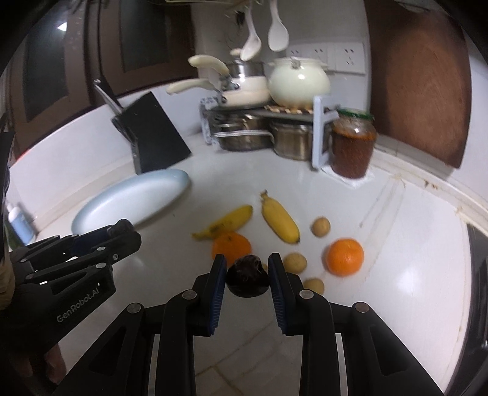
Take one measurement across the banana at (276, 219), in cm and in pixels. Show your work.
Real span ≈ 3.1 cm
Endpoints: (269, 225), (287, 212)
Span in pixels = sqrt((287 - 269)^2 + (225 - 212)^2) = 22 px
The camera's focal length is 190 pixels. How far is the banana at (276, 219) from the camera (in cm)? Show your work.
Depth = focal length * real span / span in pixels = 190 * 3.1 / 22 = 26.8 cm
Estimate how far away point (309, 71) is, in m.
0.321
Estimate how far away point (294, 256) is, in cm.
20.2
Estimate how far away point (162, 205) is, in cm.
34.2
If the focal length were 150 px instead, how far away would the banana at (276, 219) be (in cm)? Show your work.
Depth = focal length * real span / span in pixels = 150 * 3.1 / 22 = 21.1 cm
